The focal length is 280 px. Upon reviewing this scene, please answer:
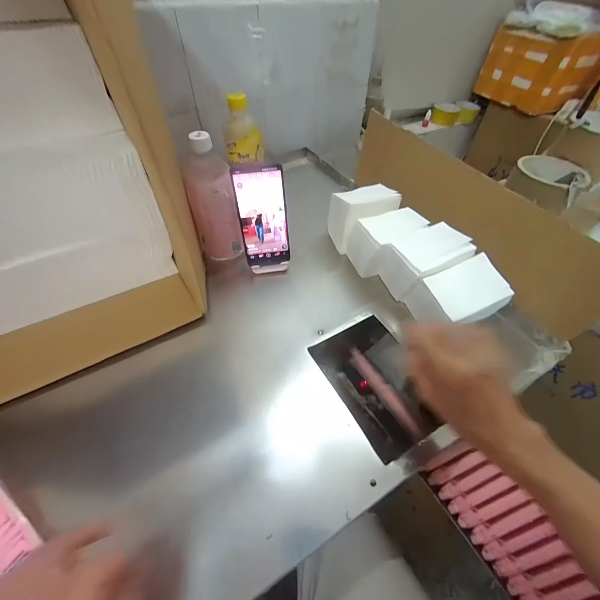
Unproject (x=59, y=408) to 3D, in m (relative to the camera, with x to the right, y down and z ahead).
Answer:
(-0.450, 0.202, 0.523)

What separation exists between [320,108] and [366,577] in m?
0.942

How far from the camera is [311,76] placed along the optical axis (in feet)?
2.130

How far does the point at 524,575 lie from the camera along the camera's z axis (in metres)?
0.317

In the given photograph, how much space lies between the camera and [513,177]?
1.487ft

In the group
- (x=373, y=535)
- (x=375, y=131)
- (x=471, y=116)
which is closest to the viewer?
(x=373, y=535)

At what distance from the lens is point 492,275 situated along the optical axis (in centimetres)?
38.2

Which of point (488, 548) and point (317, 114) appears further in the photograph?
point (317, 114)

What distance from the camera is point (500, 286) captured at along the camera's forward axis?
37.6cm

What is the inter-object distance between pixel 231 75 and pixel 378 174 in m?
0.365

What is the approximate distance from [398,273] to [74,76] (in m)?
0.492

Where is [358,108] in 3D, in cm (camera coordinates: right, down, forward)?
(15.7, -51.8, 75.6)

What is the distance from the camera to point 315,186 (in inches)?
25.97

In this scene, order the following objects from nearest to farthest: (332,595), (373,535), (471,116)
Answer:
(332,595), (373,535), (471,116)

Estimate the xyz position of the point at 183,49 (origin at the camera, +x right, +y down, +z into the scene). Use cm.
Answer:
(-21.3, -45.6, 51.0)

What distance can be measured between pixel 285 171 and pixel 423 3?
82.3cm

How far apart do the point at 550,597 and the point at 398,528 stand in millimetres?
605

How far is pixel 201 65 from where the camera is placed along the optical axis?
1.767 feet

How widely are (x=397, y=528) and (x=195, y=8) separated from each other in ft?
4.233

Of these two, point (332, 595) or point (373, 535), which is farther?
point (373, 535)

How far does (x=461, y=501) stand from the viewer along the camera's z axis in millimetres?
367

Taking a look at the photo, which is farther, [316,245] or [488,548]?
[316,245]

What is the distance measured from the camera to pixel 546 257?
0.364 metres
